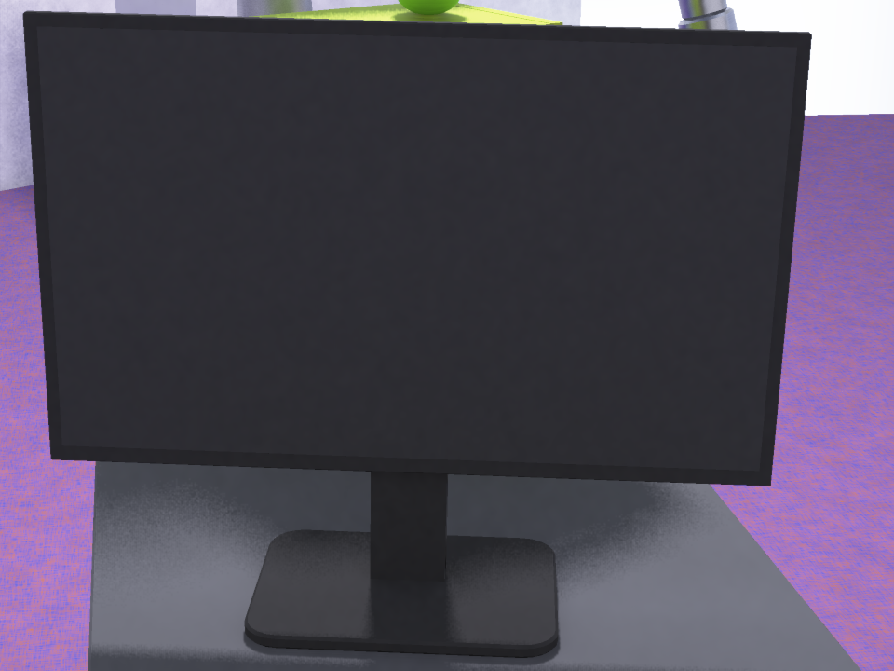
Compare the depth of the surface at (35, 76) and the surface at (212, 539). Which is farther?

The surface at (212, 539) is further.

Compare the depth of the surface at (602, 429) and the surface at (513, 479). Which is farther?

The surface at (513, 479) is further.

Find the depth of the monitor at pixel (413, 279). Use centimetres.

It's 112.6 cm away.

